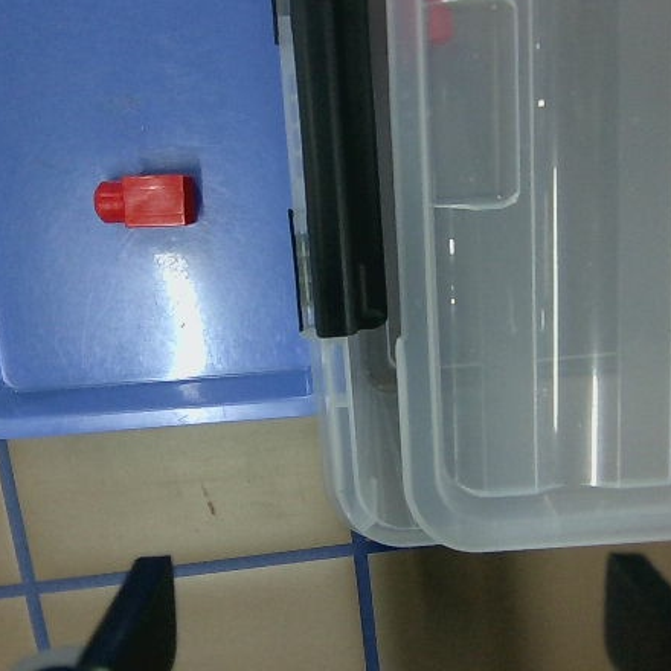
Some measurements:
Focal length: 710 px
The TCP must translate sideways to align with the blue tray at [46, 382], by 21.0 cm to the left.
